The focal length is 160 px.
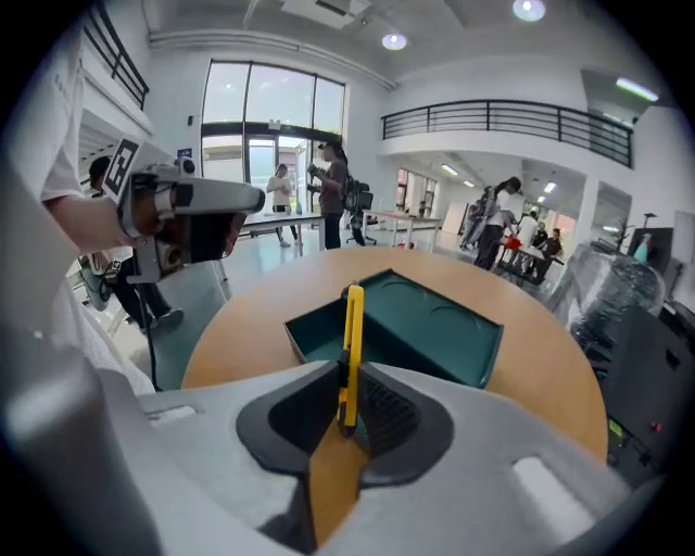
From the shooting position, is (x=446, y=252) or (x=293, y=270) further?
(x=446, y=252)

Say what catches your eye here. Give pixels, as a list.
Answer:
- slim yellow utility knife (352,326)

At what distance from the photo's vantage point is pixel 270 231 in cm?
379.8

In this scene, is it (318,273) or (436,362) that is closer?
(436,362)

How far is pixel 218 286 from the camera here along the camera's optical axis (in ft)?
4.133

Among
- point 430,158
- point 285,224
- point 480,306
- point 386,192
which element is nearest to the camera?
point 480,306

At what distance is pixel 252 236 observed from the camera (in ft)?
11.748

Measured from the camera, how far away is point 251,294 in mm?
379

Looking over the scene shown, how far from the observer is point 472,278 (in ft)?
1.736

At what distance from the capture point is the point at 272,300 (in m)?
0.369

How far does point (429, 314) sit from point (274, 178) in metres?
3.527

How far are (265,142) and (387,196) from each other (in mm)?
3742

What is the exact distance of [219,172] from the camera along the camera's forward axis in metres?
2.586

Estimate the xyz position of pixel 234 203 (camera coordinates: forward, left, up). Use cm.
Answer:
(11.3, 9.6, 6.3)

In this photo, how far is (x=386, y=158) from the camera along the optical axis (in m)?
4.272

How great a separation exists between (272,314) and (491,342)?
39.3 centimetres

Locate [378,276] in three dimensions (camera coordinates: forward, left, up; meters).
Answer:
(0.321, -0.057, 0.006)

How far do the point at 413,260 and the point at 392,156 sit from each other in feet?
17.690
